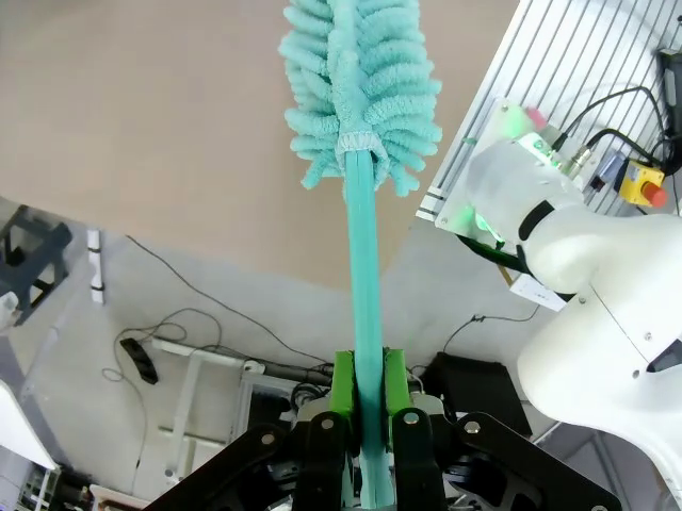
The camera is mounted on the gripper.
- the surface at x=518, y=17 depth from viewpoint: 0.44 m
- camera range to the surface at x=129, y=265: 1.54 m
- the surface at x=306, y=393 depth estimate: 1.82 m
